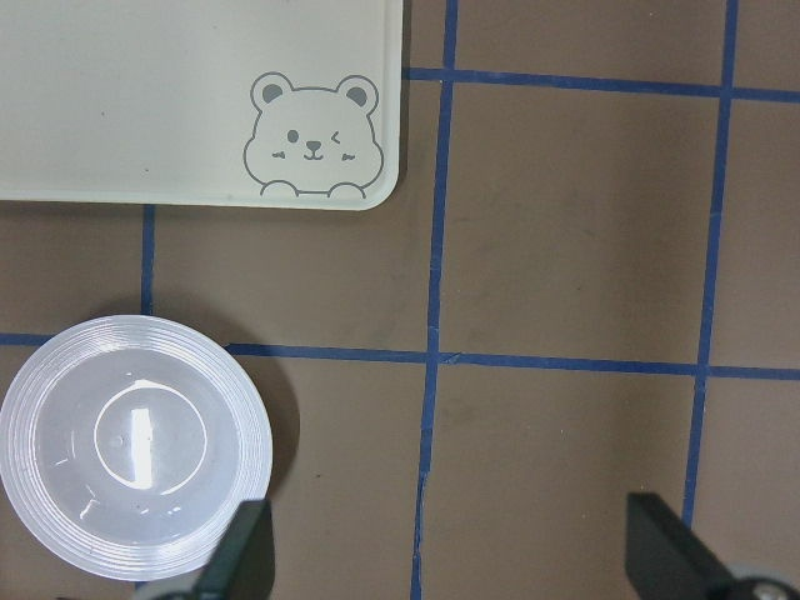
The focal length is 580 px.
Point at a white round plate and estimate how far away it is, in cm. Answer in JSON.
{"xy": [138, 436], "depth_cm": 50.2}
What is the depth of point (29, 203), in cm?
49.0
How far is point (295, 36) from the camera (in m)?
0.48
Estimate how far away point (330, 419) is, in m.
0.51
